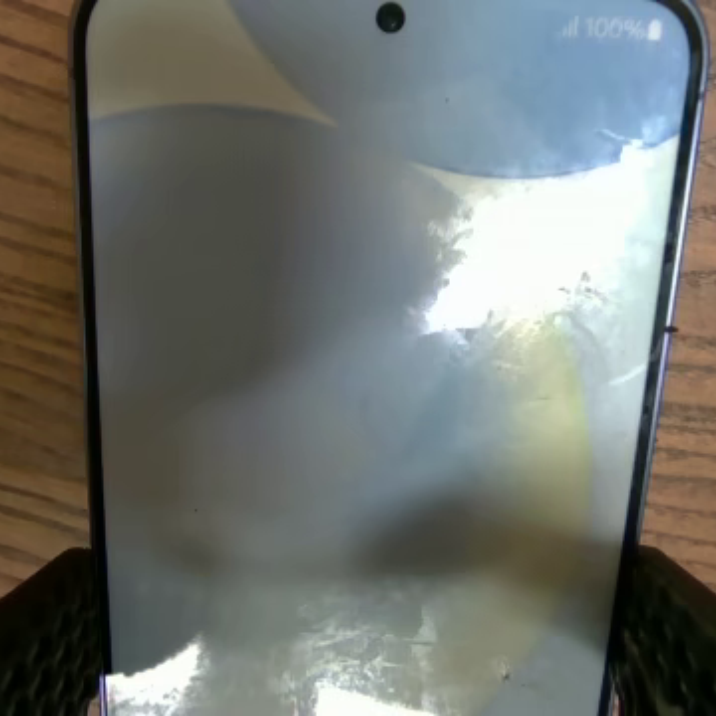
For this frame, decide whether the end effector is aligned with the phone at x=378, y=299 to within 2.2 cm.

no

